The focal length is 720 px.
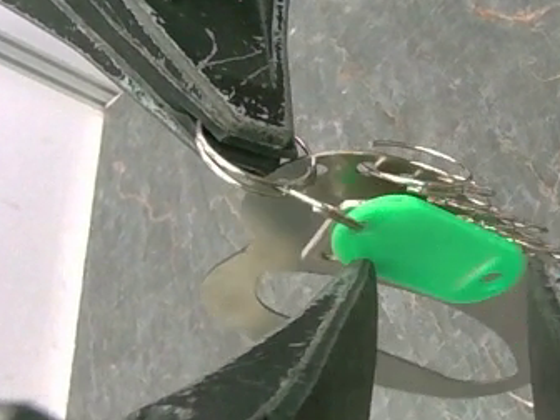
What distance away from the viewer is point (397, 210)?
13.1 centimetres

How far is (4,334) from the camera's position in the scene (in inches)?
35.00

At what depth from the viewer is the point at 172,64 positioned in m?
0.14

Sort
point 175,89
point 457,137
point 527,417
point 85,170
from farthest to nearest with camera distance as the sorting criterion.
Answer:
point 85,170
point 457,137
point 527,417
point 175,89

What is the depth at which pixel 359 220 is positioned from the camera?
13.3cm

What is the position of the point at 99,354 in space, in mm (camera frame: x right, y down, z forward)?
(-184, 153, 843)

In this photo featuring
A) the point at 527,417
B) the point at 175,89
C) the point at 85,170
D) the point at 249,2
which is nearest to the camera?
the point at 175,89

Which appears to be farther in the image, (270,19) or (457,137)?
(457,137)

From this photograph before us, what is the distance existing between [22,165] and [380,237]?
0.93 metres

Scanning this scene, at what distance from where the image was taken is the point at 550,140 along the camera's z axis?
0.47 m

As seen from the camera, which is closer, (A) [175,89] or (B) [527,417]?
(A) [175,89]

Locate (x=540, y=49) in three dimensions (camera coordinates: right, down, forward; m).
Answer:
(0.192, -0.120, 0.505)

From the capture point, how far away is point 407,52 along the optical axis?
2.052ft

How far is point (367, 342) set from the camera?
131 mm

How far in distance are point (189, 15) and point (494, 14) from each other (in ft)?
1.54

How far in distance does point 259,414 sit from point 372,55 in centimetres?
61.2

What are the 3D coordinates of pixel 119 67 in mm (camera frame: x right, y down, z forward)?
(-29, -27, 144)

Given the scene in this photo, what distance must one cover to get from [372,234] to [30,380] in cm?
81.6

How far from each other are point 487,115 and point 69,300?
59.6 cm

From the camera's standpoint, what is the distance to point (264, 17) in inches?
6.17

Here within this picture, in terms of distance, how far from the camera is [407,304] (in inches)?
20.63

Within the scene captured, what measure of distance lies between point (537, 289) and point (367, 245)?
0.108 ft

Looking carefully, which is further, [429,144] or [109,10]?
[429,144]
